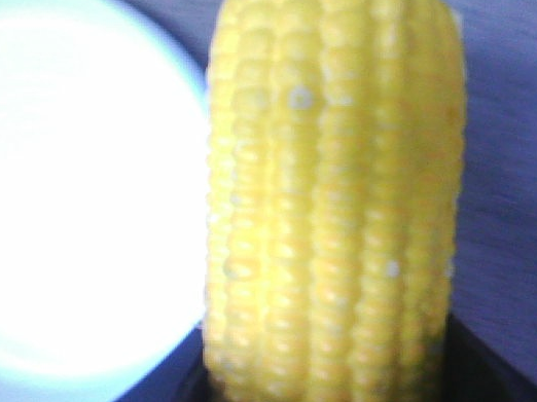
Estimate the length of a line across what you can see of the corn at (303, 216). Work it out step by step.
Real size ≈ 4.1 cm
Edge pixels: (210, 215), (453, 218)
Size in pixels = sqrt((453 - 210)^2 + (218 - 215)^2) = 243 px
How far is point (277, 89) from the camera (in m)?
0.078
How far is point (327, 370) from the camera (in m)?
0.076
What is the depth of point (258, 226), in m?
0.078
